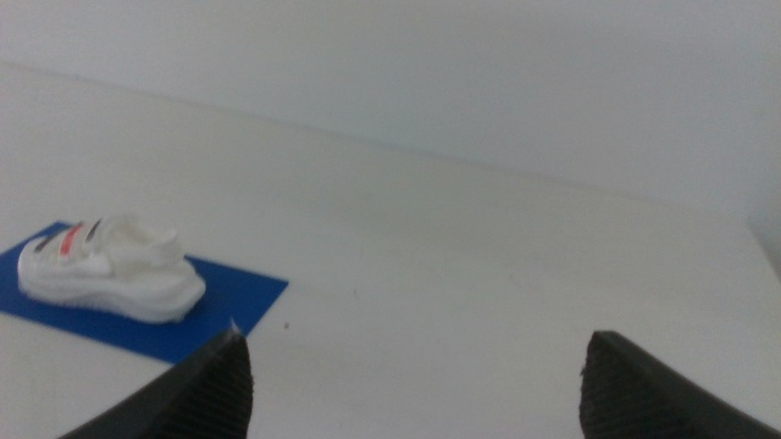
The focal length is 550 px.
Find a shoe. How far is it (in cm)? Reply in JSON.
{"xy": [110, 266], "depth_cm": 34.1}
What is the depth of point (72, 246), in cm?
34.9
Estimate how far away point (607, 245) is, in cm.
52.7
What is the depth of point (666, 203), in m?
0.61
